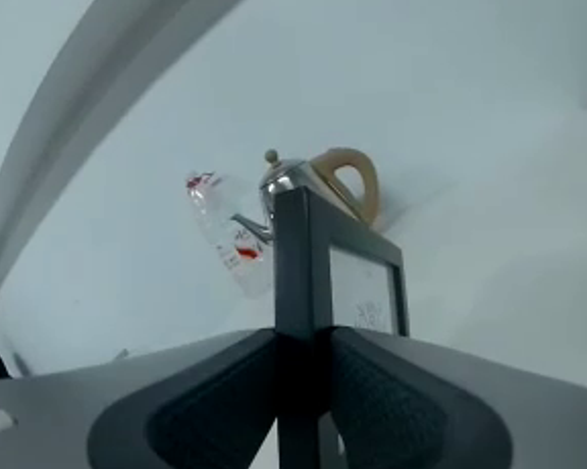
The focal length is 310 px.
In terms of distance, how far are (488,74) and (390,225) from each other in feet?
1.07

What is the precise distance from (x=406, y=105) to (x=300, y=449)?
53.3cm

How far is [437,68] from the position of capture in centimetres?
44.7

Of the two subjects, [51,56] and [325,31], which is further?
[51,56]

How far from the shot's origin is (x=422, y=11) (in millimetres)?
412

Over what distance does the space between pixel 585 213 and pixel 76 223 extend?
133.4 centimetres

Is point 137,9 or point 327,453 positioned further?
point 137,9

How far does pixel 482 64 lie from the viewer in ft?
1.37

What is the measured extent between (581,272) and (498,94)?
385mm

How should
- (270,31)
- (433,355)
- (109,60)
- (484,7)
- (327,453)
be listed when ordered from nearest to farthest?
(433,355)
(327,453)
(484,7)
(270,31)
(109,60)

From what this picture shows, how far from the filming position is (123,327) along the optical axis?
1158 mm

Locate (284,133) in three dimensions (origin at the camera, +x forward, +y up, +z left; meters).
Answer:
(0.598, 0.203, 0.020)

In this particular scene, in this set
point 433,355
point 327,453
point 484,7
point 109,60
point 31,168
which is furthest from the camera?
point 31,168

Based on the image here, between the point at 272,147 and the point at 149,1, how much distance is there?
451 mm

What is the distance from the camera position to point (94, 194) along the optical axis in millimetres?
904

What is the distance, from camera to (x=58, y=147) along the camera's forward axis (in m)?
0.90

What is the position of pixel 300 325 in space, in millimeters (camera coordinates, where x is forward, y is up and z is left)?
(109, -32, -2)

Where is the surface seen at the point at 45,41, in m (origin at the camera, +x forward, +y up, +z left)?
(0.540, 0.437, 0.613)

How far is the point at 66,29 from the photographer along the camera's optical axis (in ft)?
1.65

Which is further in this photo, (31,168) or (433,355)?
(31,168)

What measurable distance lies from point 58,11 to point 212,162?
526mm

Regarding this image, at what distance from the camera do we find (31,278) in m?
1.43

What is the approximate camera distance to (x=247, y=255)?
2.141 ft
